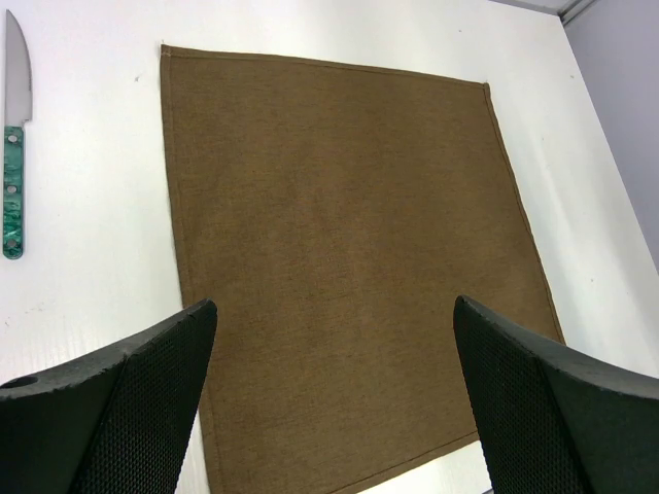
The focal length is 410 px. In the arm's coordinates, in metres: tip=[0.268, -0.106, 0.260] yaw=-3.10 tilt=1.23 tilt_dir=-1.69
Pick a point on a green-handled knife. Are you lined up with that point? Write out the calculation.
Green-handled knife: pixel (15, 135)
Where the gripper would land, going straight down: (225, 349)
Gap right in the picture ≈ -0.192 m
Gap up in the picture ≈ 0.174 m
Picture right, in the arm's axes = (cos(yaw), sin(yaw)) = (cos(-3.10), sin(-3.10)) = (-0.999, -0.042)
Picture up, in the arm's axes = (-sin(yaw), cos(yaw)) = (0.042, -0.999)
Move = gap right · picture right + gap up · picture up = -0.192 · (-0.999, -0.042) + 0.174 · (0.042, -0.999) = (0.199, -0.166) m
New position = tip + move = (0.268, -0.106) + (0.199, -0.166) = (0.467, -0.272) m
Distance to move = √(0.199² + (-0.166)²) = 0.259 m
Lined up (within 0.02 m)? 0.259 ≥ 0.02, so no
